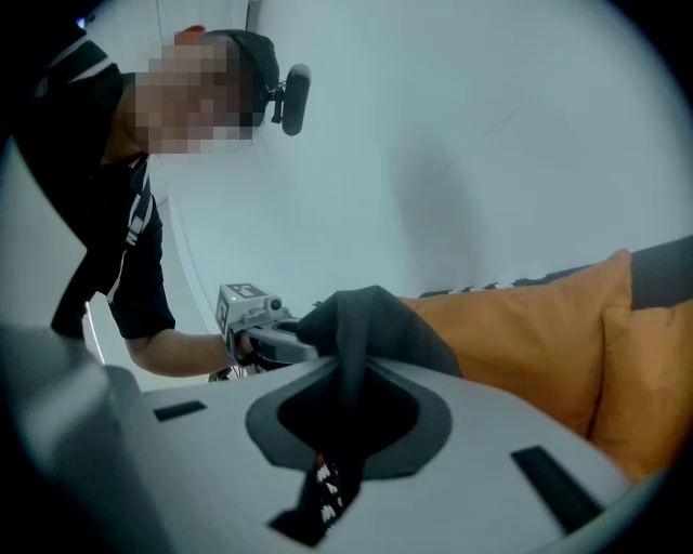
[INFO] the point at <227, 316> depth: 19.5cm
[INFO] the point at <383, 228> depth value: 58.8cm
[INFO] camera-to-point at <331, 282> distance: 113.3cm
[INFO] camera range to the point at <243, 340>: 19.7cm
